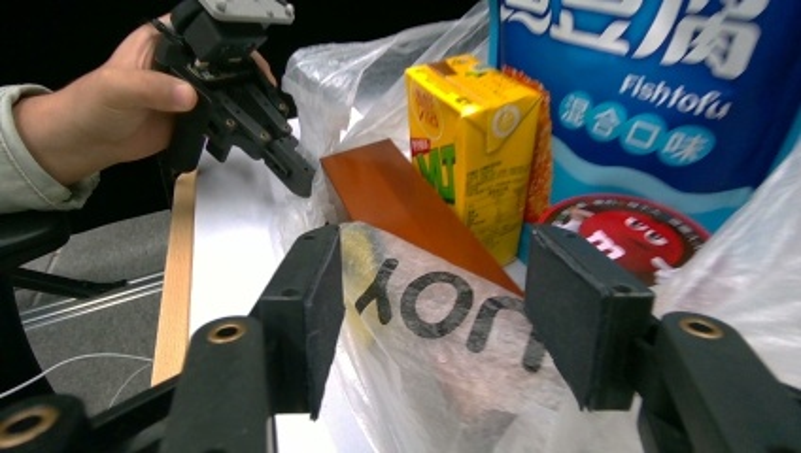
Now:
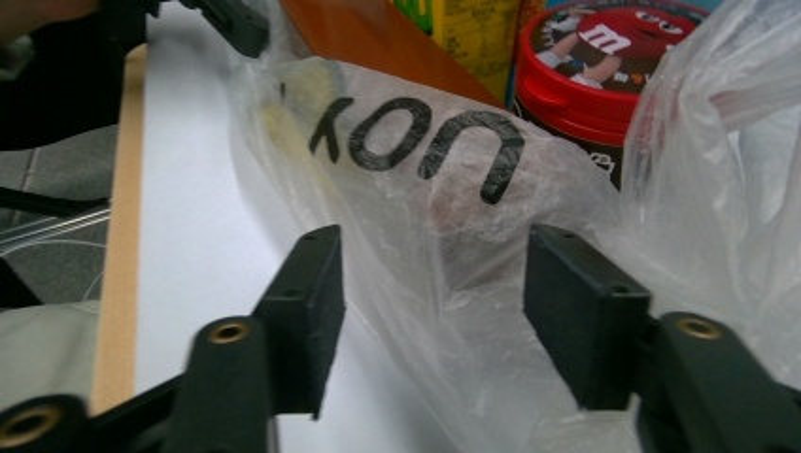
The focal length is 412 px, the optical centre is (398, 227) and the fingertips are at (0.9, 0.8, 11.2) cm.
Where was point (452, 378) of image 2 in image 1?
out of view
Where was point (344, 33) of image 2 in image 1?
[382, 204]
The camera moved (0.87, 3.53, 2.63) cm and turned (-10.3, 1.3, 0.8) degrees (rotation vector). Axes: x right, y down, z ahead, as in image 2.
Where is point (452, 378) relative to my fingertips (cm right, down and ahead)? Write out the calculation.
Match in image 1: out of view, so can't triangulate
Depth by eye ≈ 12.2 cm
Right of the camera = (x - centre x) * depth / focal length = (452 - 398) * 12.2 / 412 = 1.6 cm
Down from the camera = (y - centre y) * depth / focal length = (378 - 227) * 12.2 / 412 = 4.5 cm
From the fingertips = (right, down, depth) - fingertips = (1.6, 4.5, 12.2) - (0.9, 0.8, 11.2) = (0.7, 3.7, 1.0) cm
Between the fingers? no
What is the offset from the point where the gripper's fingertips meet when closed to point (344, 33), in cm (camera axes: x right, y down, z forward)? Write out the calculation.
Match in image 1: (382, 204)
Lens distortion: small
With the camera's turn undone = (382, 204) rotated by (10.3, -1.3, -0.8) degrees = (371, 128)
Parallax in y = 128 - 33 = 95 px
Pixels from centre = 128 - 227 = -99 px
Depth = (focal length * move down - pixels from centre * move ahead) / parallax = (412 * 3.53 - (-99) * 2.63) / 95 = (1454.36 - (-260.37)) / 95 = 1714.73 / 95 = 18.0 cm
Right of the camera = (x - centre x) * depth / focal length = (344 - 398) * 18.0 / 412 = -2.4 cm
Down from the camera = (y - centre y) * depth / focal length = (33 - 227) * 18.0 / 412 = -8.5 cm
From the fingertips = (right, down, depth) - fingertips = (-2.4, -8.5, 18.0) - (0.9, 0.8, 11.2) = (-3.3, -9.3, 6.8) cm
Between the fingers? no
